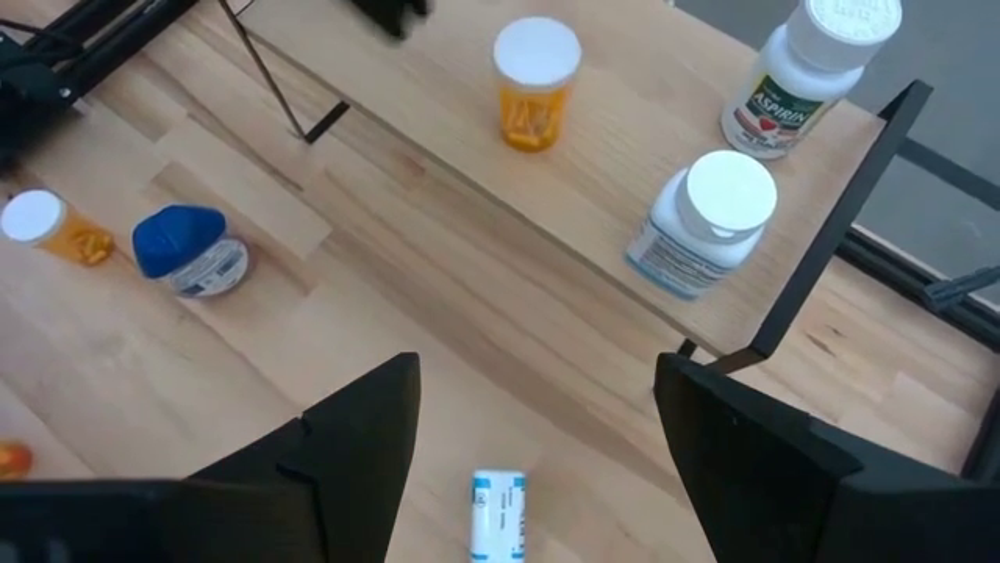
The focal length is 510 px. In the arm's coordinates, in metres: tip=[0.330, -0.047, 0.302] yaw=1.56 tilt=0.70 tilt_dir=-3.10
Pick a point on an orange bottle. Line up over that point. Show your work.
Orange bottle: pixel (533, 86)
Going straight down, the gripper lands at: (528, 441)
Error right in the picture ~ 0.004 m
Error up in the picture ~ 0.163 m
Picture right, in the arm's axes = (cos(yaw), sin(yaw)) = (cos(1.56), sin(1.56)) = (0.011, 1.000)
Picture up, in the arm's axes = (-sin(yaw), cos(yaw)) = (-1.000, 0.011)
Move = error right * picture right + error up * picture up = 0.004 * (0.011, 1.000) + 0.163 * (-1.000, 0.011) = (-0.163, 0.006) m
Target = tip + move = (0.330, -0.047) + (-0.163, 0.006) = (0.167, -0.041) m
Length of the move = sqrt((-0.163)**2 + 0.006**2) = 0.163 m
Lined up to begin with (within 0.02 m)? 0.163 >= 0.02, so no
